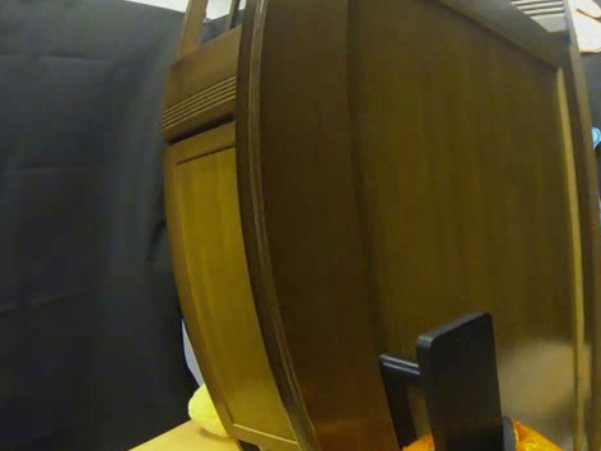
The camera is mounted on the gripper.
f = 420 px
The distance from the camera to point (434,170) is 17.2cm.
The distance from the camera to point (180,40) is 62.5cm.
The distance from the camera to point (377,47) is 15.3cm.
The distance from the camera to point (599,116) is 77.1cm.
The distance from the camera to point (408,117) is 16.2cm.
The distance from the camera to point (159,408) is 108.0cm.
